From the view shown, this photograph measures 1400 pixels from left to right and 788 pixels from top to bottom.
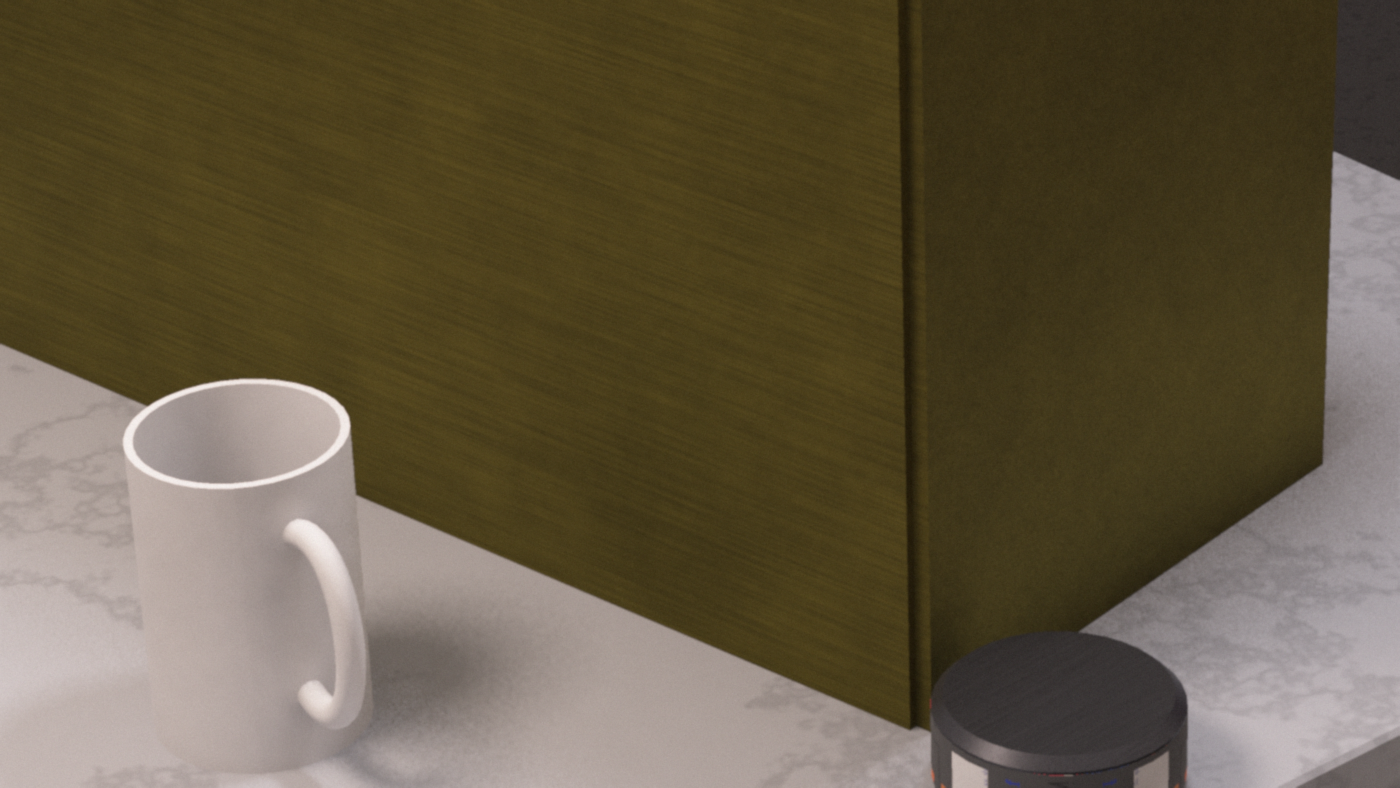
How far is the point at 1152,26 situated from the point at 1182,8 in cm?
1.7

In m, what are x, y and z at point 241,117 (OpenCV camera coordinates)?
(-0.168, -0.101, 1.657)

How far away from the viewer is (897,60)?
4.668ft

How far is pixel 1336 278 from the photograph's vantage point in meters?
1.826

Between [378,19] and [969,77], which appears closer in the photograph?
[969,77]

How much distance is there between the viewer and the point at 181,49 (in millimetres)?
1665

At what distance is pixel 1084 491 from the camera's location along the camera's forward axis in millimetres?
1569

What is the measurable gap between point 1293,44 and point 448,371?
324 millimetres

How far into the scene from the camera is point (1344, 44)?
377.9cm

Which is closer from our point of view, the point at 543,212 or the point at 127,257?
the point at 543,212

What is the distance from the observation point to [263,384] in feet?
5.062

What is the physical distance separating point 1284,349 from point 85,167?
46.2 cm

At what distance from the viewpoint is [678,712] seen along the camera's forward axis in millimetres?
1557

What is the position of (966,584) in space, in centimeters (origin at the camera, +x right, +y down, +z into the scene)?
(9.0, 6.4, 152.9)

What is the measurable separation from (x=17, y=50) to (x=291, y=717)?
342 mm

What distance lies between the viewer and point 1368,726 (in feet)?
5.030

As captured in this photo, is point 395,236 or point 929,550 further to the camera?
point 395,236
